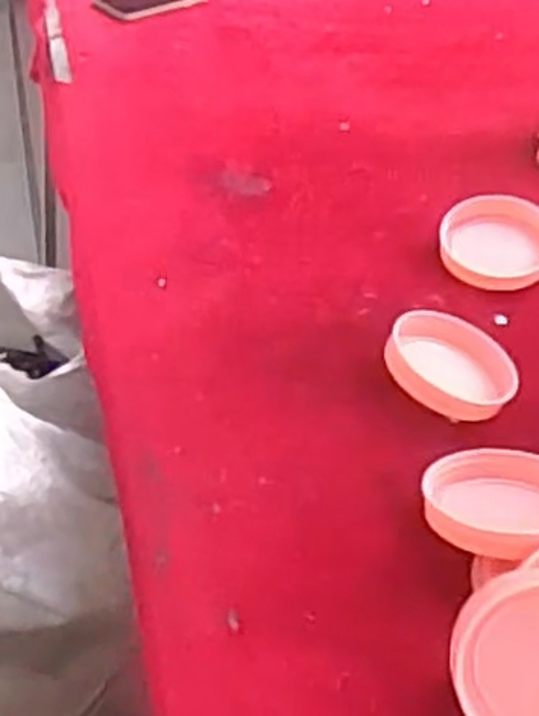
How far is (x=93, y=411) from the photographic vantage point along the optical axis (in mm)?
764

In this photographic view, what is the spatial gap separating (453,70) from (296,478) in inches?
26.28

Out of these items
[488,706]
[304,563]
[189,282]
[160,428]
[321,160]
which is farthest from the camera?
[321,160]

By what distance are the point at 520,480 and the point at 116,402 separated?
26.7 centimetres

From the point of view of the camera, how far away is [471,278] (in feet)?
2.601

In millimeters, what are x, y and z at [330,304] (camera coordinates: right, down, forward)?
(47, -43, 760)

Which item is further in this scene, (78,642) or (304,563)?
(78,642)

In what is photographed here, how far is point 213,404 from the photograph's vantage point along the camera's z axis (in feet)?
2.184

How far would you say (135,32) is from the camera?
1078 mm

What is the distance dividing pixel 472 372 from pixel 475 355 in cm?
1.8

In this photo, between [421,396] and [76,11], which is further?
[76,11]

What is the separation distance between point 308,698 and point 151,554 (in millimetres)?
124

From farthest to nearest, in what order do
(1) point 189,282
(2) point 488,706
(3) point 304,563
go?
(1) point 189,282 > (3) point 304,563 > (2) point 488,706

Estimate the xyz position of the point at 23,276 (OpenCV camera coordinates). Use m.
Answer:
(-0.209, -0.069, 0.794)

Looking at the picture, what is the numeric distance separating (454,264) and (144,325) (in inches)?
10.30

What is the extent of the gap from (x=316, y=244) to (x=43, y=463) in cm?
29.8

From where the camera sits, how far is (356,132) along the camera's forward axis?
970 mm

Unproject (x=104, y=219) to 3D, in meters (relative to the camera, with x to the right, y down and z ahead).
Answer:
(-0.145, -0.122, 0.825)

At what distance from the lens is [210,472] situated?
0.621 m

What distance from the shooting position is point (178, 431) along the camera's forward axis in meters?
0.643

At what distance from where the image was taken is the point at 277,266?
786 mm

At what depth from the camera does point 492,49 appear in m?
1.146

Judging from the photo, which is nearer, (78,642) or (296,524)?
(296,524)
